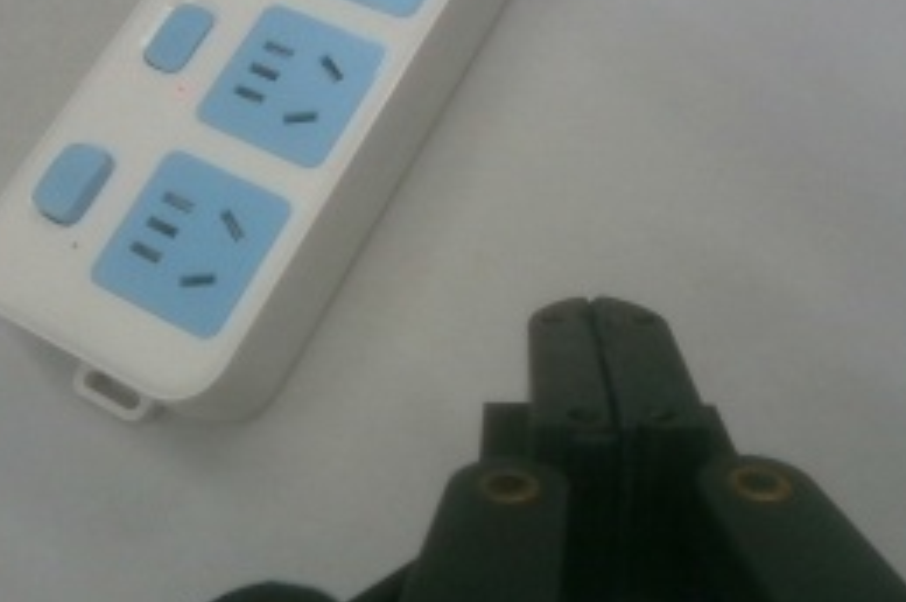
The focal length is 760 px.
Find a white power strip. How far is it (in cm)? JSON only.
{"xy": [187, 211], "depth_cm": 16.4}
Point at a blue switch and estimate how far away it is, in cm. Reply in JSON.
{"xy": [68, 187], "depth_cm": 16.5}
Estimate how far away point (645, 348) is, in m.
0.097
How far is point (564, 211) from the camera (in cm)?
18.8
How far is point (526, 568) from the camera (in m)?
0.060
